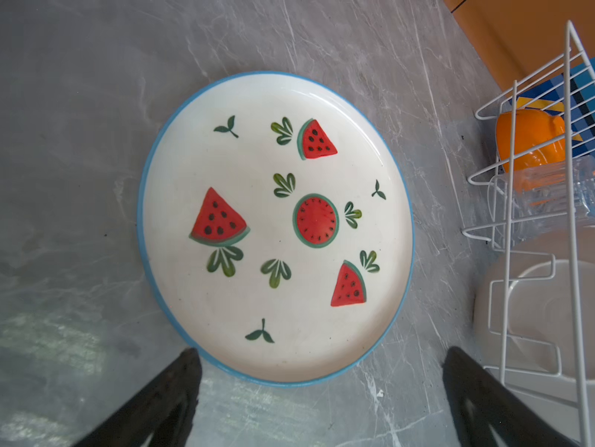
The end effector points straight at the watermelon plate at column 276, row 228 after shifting 3 centimeters left and 0 centimeters up.
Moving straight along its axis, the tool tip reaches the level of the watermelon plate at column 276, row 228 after 10 centimeters.
